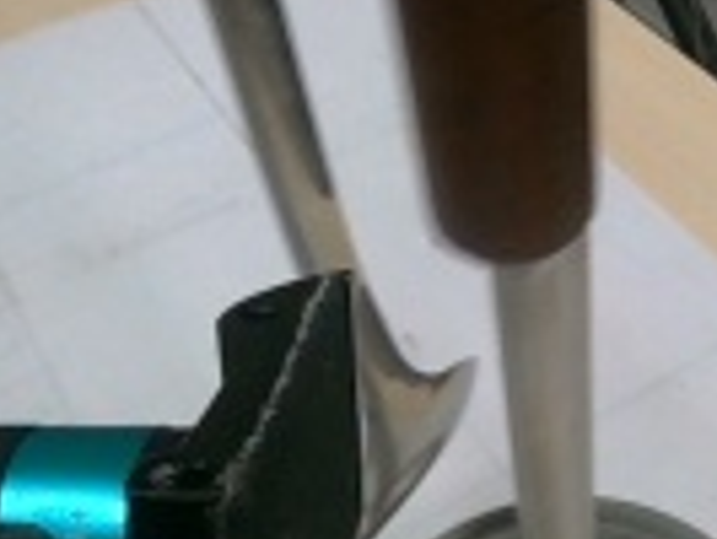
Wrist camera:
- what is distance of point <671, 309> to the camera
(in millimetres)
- roughly 458 millimetres
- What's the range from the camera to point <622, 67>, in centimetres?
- roughly 59.9 centimetres
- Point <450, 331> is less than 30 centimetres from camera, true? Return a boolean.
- false
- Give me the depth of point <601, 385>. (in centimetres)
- roughly 43.9 centimetres
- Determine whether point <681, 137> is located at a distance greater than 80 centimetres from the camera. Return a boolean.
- false
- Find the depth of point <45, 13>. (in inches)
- roughly 28.2 inches
